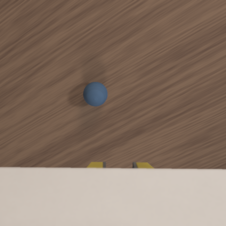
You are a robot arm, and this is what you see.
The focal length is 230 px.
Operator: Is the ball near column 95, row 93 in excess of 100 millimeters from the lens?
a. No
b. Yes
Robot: b.
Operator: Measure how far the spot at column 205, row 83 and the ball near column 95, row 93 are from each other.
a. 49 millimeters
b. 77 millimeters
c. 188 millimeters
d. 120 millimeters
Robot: c.
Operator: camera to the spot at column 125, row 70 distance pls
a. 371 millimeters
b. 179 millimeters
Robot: a.
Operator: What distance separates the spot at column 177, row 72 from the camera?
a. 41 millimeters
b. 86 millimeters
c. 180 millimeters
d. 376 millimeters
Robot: d.
